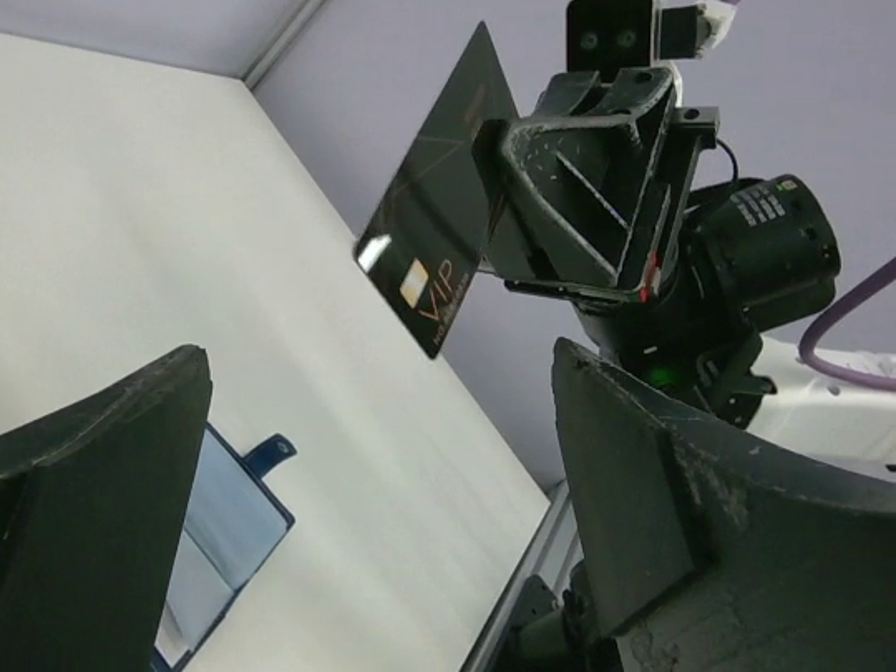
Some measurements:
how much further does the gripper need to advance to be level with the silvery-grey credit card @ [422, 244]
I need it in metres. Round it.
0.04
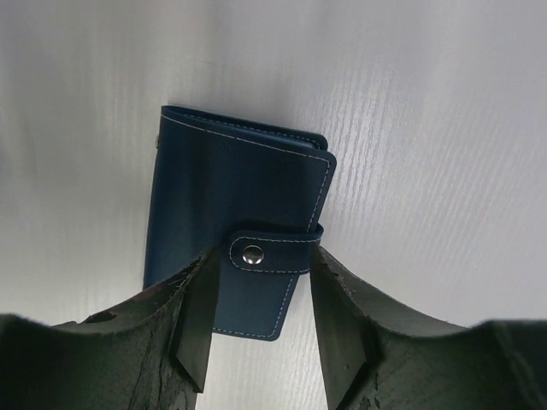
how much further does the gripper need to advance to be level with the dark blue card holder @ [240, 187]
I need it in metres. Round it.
0.02
